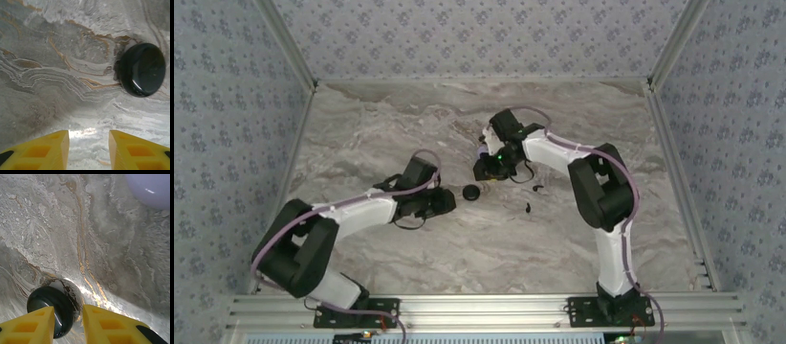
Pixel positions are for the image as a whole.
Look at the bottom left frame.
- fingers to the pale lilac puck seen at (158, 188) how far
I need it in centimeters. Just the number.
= 8.5
